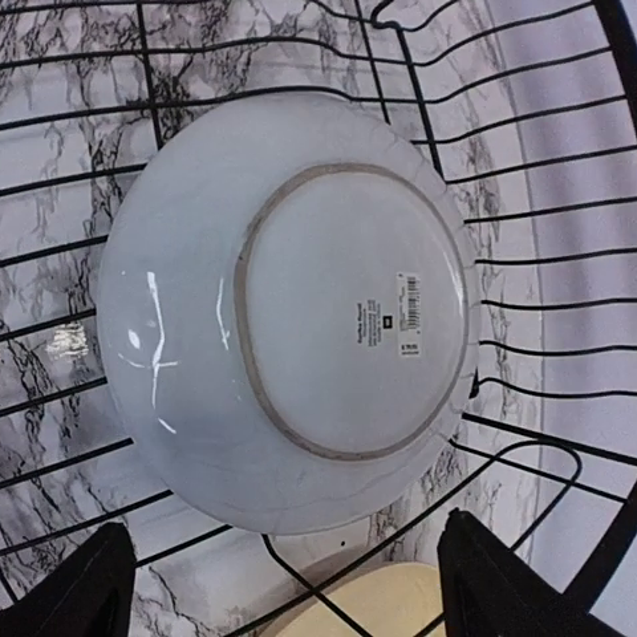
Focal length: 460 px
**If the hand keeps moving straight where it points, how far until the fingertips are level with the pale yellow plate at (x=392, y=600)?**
~9.2 centimetres.

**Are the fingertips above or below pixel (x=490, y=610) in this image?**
Above.

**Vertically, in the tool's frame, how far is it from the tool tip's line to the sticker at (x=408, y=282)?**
Up: 1.1 centimetres.

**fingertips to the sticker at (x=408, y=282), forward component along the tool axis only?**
~12.7 centimetres.

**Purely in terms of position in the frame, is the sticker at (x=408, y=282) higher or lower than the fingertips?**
Higher.

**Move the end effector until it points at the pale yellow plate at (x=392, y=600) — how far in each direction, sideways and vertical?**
Right: 7.8 centimetres, then down: 21.2 centimetres.

